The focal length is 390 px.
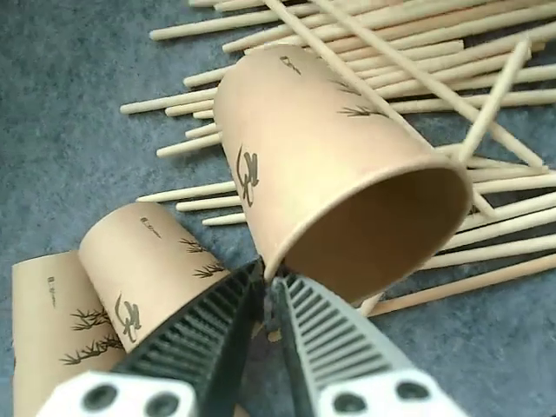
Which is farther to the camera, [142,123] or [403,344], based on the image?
[142,123]

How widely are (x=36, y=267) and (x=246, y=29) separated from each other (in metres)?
0.172

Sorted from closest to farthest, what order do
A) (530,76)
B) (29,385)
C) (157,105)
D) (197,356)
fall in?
1. (197,356)
2. (530,76)
3. (29,385)
4. (157,105)

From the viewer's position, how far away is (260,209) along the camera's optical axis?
0.130 meters

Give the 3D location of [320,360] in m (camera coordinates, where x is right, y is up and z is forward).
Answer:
(0.009, -0.034, 0.087)

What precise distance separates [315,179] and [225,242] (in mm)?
129

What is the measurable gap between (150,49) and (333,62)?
4.62 inches

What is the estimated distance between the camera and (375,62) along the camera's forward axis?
0.190m

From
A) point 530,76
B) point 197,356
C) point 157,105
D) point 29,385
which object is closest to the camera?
point 197,356

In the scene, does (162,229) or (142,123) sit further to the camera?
(142,123)

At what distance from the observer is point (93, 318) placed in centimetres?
21.5

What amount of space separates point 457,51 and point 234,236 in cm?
14.7

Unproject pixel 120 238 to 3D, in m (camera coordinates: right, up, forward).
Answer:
(-0.078, -0.015, 0.194)

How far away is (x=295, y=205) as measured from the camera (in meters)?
0.114

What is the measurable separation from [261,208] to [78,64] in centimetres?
20.4

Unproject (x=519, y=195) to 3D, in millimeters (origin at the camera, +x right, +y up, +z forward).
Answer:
(110, 5, 180)

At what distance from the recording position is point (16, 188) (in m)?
0.288

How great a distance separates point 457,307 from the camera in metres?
0.190

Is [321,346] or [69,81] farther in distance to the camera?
[69,81]

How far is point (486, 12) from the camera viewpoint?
172 mm

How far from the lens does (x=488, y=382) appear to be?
0.613ft

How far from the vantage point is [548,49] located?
0.559 feet

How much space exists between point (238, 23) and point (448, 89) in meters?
0.115
